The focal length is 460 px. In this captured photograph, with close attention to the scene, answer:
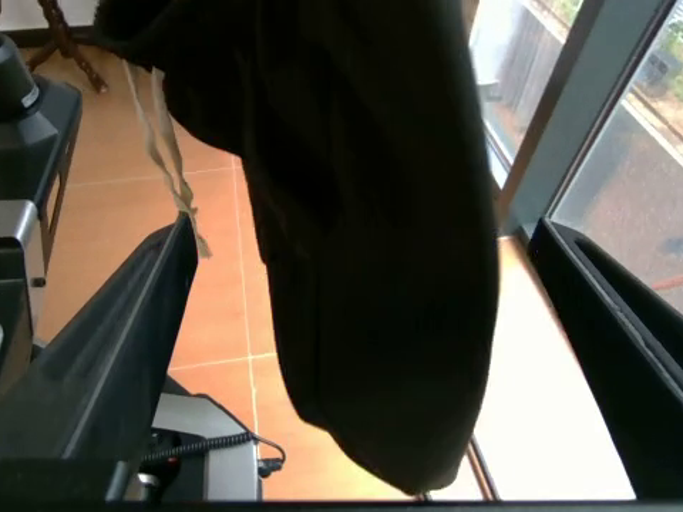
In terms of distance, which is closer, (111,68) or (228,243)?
(228,243)

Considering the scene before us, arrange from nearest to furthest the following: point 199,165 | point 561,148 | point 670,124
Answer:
point 670,124
point 561,148
point 199,165

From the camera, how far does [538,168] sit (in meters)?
1.411

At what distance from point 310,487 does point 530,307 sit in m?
0.868

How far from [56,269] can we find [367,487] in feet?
3.856

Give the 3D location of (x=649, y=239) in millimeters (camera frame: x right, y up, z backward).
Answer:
(818, 44, -1219)

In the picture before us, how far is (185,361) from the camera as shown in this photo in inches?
50.80

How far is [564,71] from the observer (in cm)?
114.4

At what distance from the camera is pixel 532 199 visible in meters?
1.534

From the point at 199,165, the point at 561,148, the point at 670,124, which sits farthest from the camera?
the point at 199,165

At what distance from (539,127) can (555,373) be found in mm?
708

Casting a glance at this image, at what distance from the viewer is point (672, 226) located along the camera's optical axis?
45.08 inches

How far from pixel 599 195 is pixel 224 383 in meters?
1.231

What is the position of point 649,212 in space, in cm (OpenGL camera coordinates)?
(81.1, 11.5, -120.8)

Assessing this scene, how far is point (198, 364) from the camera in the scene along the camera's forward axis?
1.292m

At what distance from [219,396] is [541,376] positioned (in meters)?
0.919

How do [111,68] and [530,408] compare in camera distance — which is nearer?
[530,408]

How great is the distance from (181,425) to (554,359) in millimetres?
1058

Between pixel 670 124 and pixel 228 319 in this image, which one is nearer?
pixel 670 124

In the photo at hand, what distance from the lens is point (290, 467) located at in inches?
45.20

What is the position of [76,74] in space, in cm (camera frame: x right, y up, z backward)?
(-123.9, 84.8, -207.5)

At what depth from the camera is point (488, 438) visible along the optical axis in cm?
121.8

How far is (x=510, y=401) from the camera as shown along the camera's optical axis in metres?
1.283
